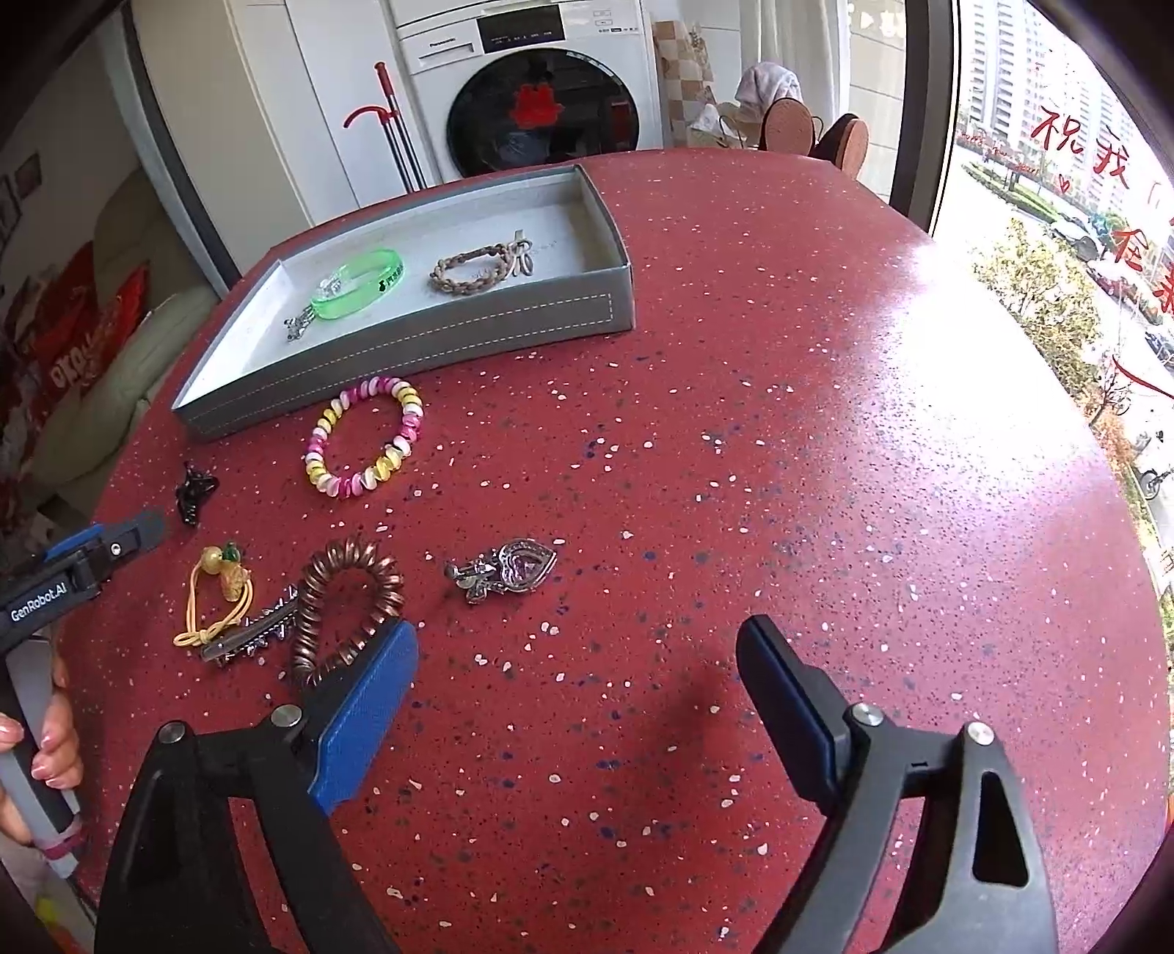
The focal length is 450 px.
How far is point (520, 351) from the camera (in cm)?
21.2
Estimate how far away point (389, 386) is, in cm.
20.4
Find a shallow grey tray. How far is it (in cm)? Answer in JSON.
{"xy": [254, 376], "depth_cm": 19.2}
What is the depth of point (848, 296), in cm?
21.0
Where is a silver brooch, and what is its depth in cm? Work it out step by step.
Pixel: (519, 564)
Edges: (459, 587), (555, 553)
Size in the image = √((555 - 459)² + (587 - 553)²) = 102 px
Actual size ≈ 3.3 cm
Depth = focal length × actual size / size in the image = 450 × 3.3 / 102 = 14.6 cm
